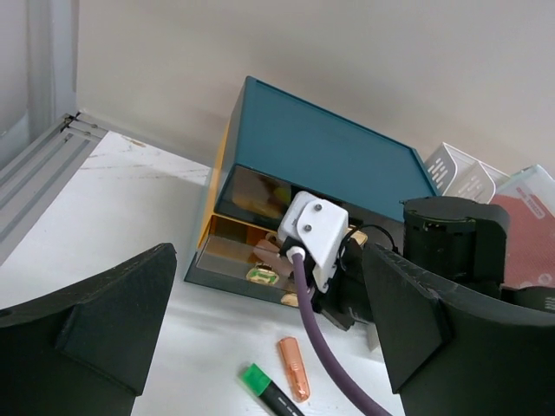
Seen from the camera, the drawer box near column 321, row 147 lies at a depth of 45.7cm.
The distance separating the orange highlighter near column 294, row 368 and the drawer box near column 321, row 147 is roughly 30.4cm.
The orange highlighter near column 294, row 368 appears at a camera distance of 46.4cm.
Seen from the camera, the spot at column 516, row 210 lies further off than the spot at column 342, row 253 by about 26.4cm.
